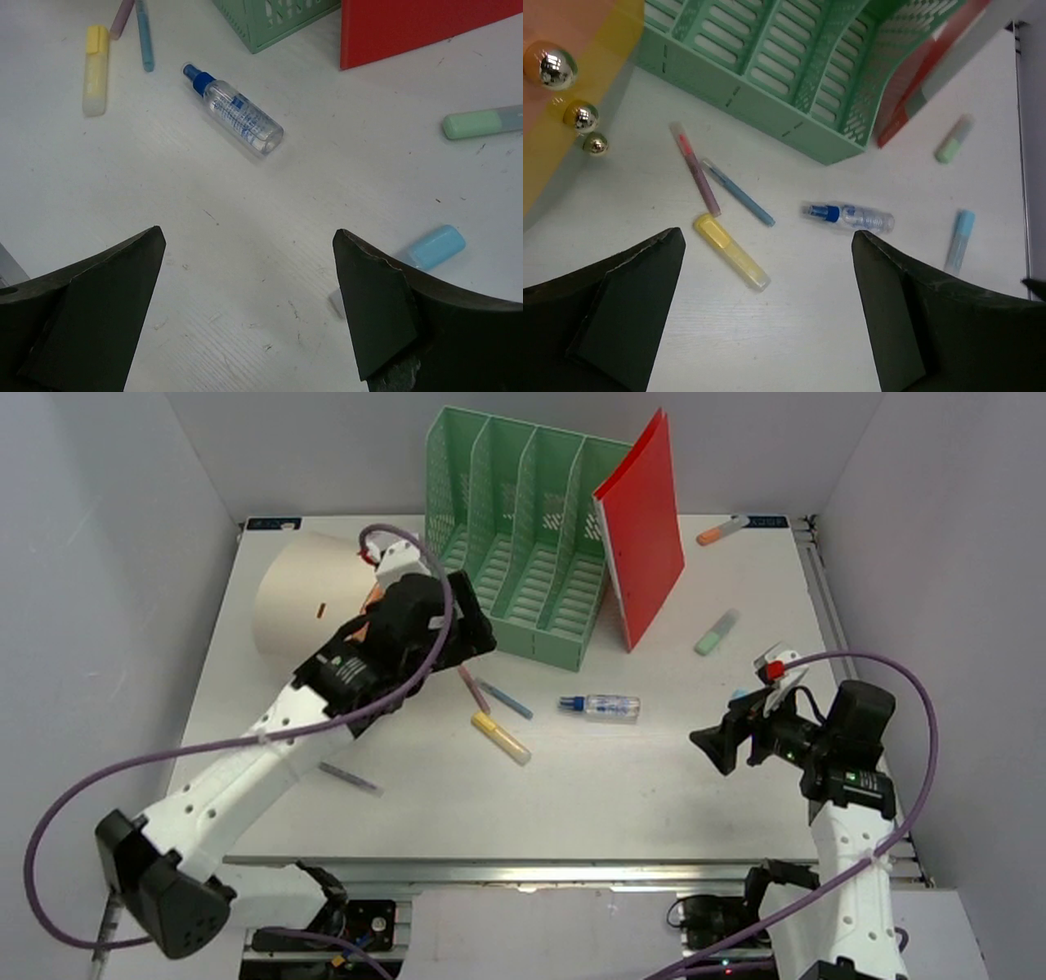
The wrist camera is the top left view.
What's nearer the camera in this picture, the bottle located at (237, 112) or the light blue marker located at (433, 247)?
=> The light blue marker.
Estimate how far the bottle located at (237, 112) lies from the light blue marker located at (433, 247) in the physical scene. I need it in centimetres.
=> 21.0 cm.
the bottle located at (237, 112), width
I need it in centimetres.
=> 3.8 cm.
